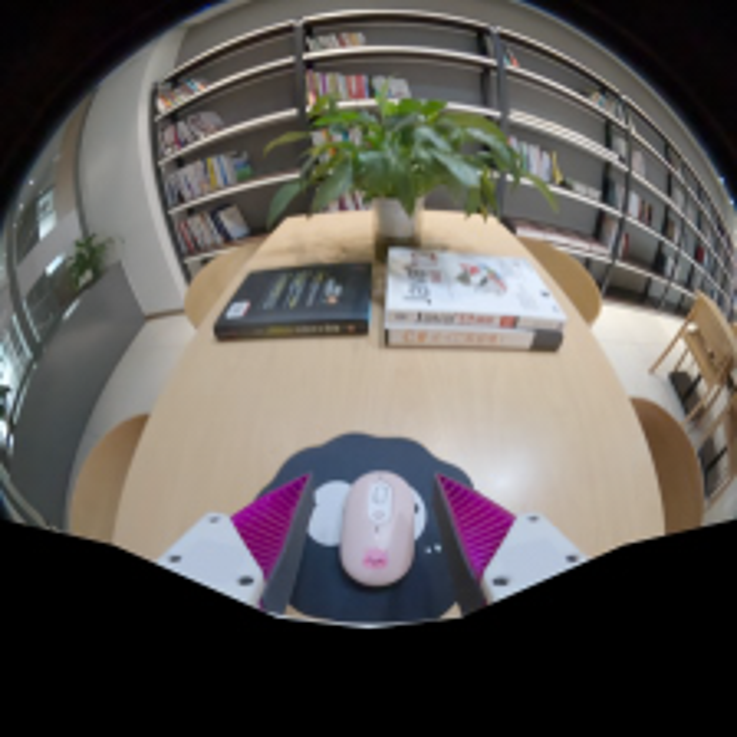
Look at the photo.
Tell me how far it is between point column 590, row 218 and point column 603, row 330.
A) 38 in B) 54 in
A)
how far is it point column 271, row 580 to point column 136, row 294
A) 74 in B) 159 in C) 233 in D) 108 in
D)
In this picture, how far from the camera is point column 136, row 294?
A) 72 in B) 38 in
A)
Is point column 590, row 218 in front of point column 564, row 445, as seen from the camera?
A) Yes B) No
B)
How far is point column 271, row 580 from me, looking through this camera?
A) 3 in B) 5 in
A)
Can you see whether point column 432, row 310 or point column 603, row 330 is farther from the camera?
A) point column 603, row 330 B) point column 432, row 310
A)
